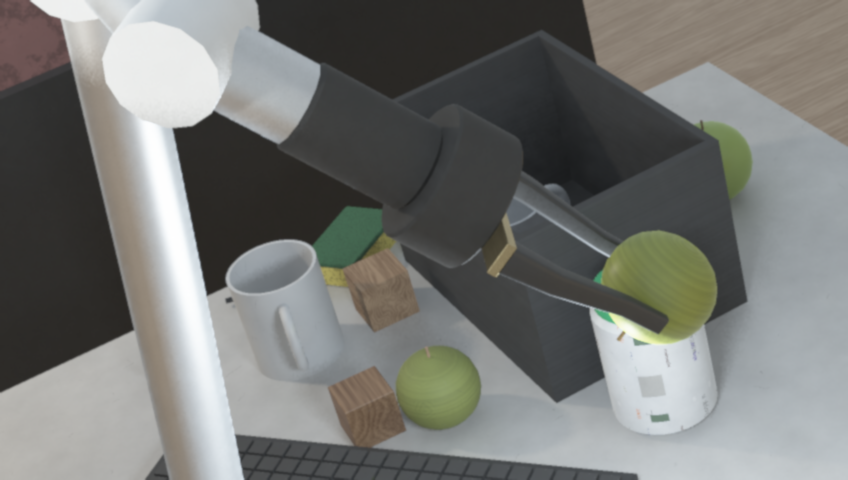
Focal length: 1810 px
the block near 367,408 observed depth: 1.54 metres
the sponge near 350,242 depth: 1.79 metres
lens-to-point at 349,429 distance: 1.55 metres
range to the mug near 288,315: 1.61 metres
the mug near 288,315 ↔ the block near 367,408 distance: 0.12 metres
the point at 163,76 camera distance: 0.93 metres
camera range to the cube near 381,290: 1.69 metres
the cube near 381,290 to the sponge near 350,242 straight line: 0.12 metres
